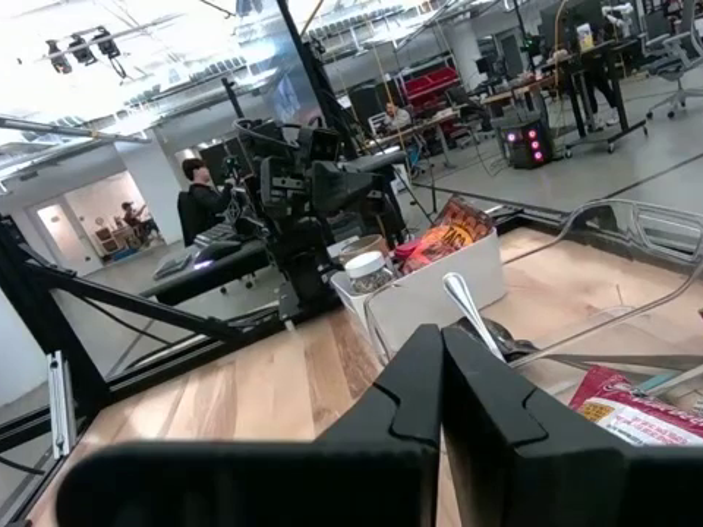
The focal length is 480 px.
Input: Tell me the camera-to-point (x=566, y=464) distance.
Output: 1.7 inches
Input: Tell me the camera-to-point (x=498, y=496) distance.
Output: 2.4 inches
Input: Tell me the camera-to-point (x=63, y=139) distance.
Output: 185.4 inches
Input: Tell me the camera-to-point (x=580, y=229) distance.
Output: 25.4 inches
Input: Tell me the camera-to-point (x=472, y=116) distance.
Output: 207.1 inches
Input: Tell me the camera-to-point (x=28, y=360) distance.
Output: 169.0 inches
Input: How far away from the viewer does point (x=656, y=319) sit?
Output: 16.0 inches
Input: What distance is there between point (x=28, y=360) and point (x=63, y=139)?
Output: 79.8 inches
